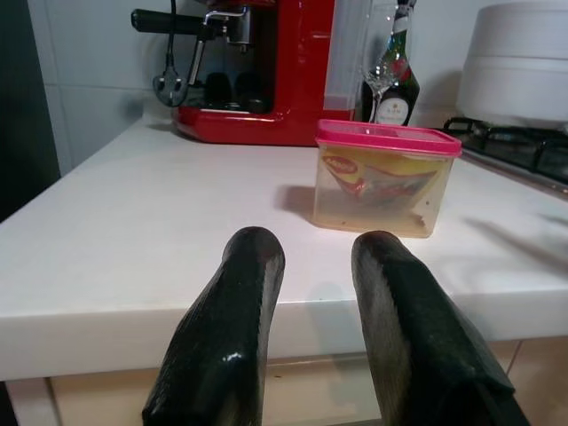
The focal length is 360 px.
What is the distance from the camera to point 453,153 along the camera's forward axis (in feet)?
0.739

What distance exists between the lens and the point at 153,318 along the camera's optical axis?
16.7 centimetres

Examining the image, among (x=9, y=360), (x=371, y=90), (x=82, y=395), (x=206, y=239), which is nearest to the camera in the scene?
(x=9, y=360)

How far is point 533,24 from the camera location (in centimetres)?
50.2

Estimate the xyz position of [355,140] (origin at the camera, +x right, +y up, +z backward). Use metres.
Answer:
(0.043, 0.046, -0.224)

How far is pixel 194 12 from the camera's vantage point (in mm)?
540

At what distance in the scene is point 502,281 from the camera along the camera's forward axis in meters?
0.218

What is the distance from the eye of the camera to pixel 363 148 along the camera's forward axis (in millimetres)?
225

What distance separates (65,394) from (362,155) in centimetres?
21.4

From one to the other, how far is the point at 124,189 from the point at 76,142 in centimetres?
47.7

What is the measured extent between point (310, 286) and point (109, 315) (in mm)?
99

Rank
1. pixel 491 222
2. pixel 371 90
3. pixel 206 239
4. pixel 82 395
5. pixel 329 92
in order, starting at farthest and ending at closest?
pixel 371 90 → pixel 329 92 → pixel 491 222 → pixel 206 239 → pixel 82 395

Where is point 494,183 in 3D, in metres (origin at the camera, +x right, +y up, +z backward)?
(0.246, 0.036, -0.421)

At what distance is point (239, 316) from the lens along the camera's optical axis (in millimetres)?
63

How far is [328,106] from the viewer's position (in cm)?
50.3

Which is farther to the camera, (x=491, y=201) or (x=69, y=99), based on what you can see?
(x=69, y=99)

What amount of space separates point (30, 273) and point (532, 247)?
12.66 inches

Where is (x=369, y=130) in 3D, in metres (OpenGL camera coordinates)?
(0.061, 0.061, -0.264)

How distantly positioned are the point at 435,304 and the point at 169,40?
1.809 feet

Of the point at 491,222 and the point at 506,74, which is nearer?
the point at 491,222

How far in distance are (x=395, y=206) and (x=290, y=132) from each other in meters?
0.287

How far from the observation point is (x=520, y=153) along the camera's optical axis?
50.8cm

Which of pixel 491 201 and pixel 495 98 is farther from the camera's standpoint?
pixel 495 98
